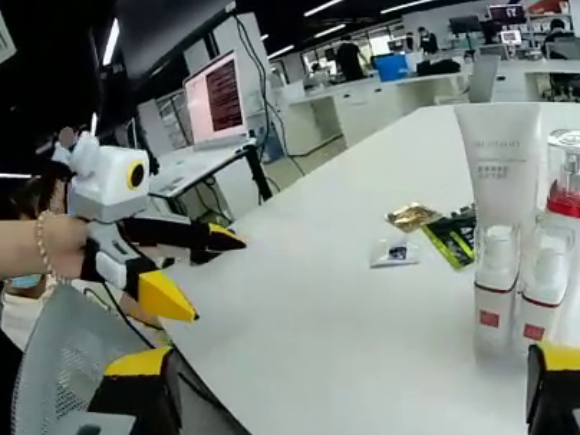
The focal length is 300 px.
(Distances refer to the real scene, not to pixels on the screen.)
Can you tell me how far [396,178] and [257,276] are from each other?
333 mm

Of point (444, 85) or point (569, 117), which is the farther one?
point (444, 85)

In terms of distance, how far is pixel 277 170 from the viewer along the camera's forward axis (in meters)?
3.84

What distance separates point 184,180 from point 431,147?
1.953 ft

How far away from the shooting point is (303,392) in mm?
243

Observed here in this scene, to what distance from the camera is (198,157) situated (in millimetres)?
858

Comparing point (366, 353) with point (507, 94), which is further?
point (507, 94)

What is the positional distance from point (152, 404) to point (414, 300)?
27.6 centimetres

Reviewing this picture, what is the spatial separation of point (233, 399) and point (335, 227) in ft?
1.04

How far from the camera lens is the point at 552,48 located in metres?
2.06

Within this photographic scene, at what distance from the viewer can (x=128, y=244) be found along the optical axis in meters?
0.24

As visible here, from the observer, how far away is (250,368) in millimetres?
294

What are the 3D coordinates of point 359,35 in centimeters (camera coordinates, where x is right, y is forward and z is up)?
(118.8, 503.0, 356.3)

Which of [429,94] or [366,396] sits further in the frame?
[429,94]

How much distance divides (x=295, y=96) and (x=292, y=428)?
13.004 ft

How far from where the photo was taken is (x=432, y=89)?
101.26 inches

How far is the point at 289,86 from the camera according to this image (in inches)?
147.07

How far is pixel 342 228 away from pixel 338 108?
2.89 meters

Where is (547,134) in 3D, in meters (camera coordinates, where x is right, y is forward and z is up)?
(0.587, 0.497, 0.202)

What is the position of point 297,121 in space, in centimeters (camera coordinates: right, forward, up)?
(7.4, 385.4, 125.8)

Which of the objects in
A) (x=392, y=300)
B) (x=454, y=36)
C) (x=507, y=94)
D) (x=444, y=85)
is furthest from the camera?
(x=454, y=36)

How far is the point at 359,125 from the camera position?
297.9 centimetres

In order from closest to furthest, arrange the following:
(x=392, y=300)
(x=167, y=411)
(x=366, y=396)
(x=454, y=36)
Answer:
(x=167, y=411)
(x=366, y=396)
(x=392, y=300)
(x=454, y=36)
